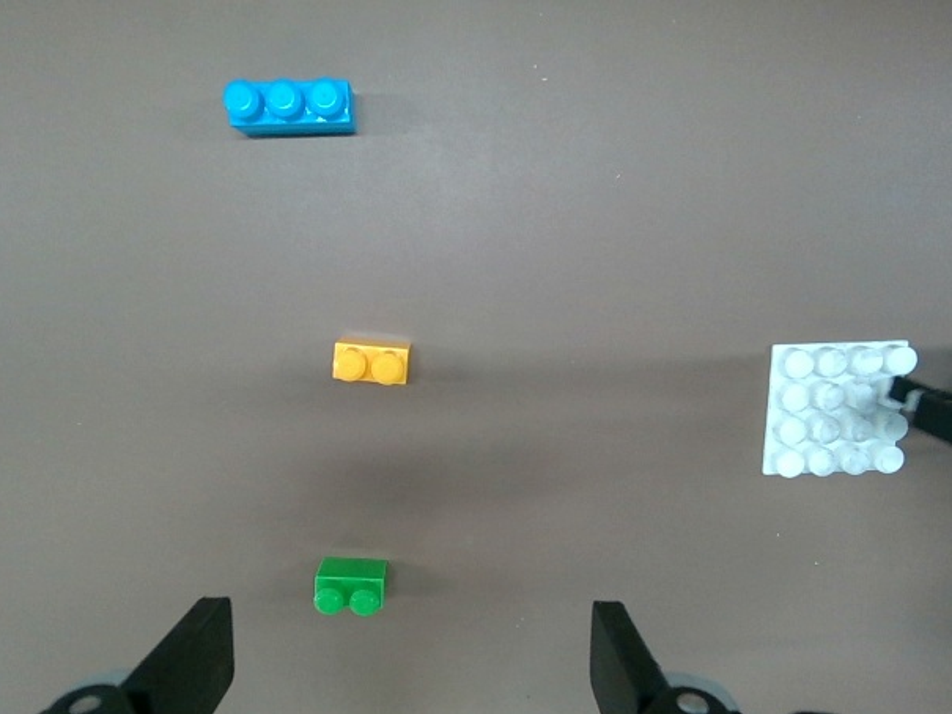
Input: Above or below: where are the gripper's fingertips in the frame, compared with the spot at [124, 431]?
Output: Below.
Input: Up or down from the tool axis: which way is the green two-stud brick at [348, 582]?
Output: Down.
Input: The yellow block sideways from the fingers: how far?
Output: 7 centimetres left.
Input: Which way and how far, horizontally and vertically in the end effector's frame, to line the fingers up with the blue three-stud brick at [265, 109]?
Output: 14 centimetres left, then 25 centimetres up.
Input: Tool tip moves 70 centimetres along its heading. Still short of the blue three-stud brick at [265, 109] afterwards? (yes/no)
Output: No.
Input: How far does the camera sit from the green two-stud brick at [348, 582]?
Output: 56 centimetres.
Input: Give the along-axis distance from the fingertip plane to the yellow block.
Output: 35 centimetres.
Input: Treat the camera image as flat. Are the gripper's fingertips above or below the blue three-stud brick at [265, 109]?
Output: Below.
